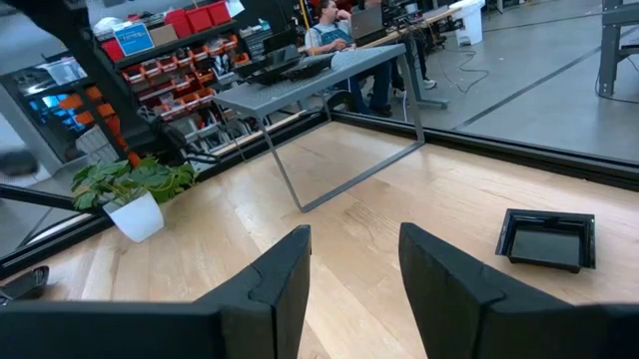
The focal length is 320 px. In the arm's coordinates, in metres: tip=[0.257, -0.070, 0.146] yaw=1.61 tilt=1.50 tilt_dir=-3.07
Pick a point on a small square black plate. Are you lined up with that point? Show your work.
Small square black plate: pixel (546, 238)
Going straight down, the gripper lands: below the picture
Error right in the picture ~ 0.133 m
Error up in the picture ~ 0.131 m
Picture right, in the arm's axes = (cos(yaw), sin(yaw)) = (cos(1.61), sin(1.61)) = (-0.039, 0.999)
Picture up, in the arm's axes = (-sin(yaw), cos(yaw)) = (-0.999, -0.039)
Move = error right * picture right + error up * picture up = 0.133 * (-0.039, 0.999) + 0.131 * (-0.999, -0.039) = (-0.136, 0.128) m
Goal = tip + move = (0.257, -0.070) + (-0.136, 0.128) = (0.121, 0.058) m
Length of the move = sqrt((-0.136)**2 + 0.128**2) = 0.187 m
Lined up (within 0.02 m)? 0.187 >= 0.02, so no
